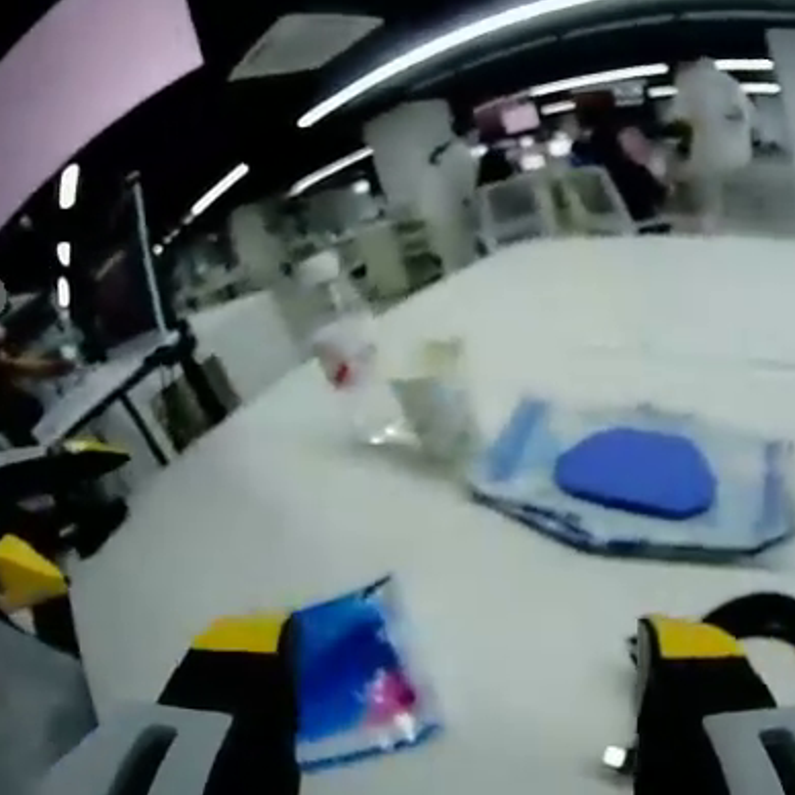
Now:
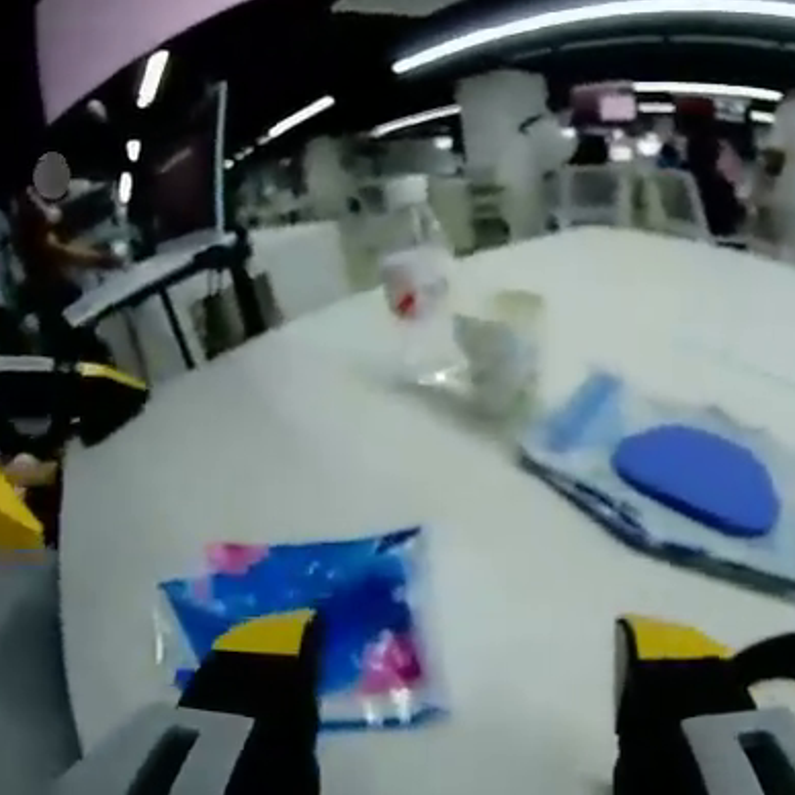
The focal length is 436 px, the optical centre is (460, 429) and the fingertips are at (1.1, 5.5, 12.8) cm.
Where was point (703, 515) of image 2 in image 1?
[643, 507]
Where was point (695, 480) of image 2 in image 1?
[633, 477]
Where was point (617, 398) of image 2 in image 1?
[547, 419]
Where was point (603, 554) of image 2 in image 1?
[555, 564]
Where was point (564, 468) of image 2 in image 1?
[510, 494]
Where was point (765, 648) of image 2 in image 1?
[723, 613]
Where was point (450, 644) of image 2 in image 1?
[436, 670]
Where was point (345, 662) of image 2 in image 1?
[350, 699]
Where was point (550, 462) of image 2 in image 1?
[496, 491]
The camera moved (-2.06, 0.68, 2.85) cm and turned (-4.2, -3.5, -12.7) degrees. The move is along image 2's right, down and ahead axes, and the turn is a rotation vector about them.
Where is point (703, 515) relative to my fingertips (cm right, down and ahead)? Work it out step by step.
Match in image 1: (643, 507)
Lens distortion: too large to triangulate
Depth by eye ≈ 20.7 cm
Right of the camera ≈ 13.2 cm
Down from the camera ≈ 4.7 cm
Offset = (right, down, depth) − fingertips = (13.2, 4.7, 20.7) − (1.1, 5.5, 12.8) = (12.1, -0.8, 7.9) cm
Would the fingertips close on that exact spot? no
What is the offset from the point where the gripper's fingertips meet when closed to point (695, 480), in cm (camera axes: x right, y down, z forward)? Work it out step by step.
Match in image 1: (633, 477)
Lens distortion: too large to triangulate
Depth by eye ≈ 22.5 cm
Right of the camera ≈ 13.6 cm
Down from the camera ≈ 3.0 cm
Offset = (right, down, depth) − fingertips = (13.6, 3.0, 22.5) − (1.1, 5.5, 12.8) = (12.5, -2.5, 9.7) cm
Would the fingertips close on that exact spot? no
